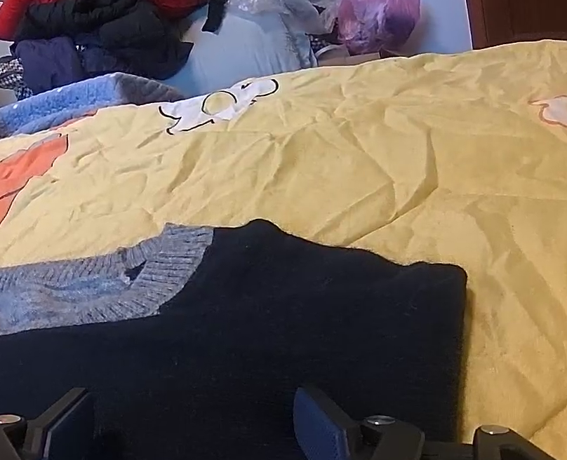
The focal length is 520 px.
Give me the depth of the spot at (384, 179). 273 mm
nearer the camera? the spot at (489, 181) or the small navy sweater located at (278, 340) The small navy sweater located at (278, 340)
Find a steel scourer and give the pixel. This photo doesn't show any steel scourer.
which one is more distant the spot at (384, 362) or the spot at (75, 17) The spot at (75, 17)
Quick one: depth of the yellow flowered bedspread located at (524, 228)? 209 mm
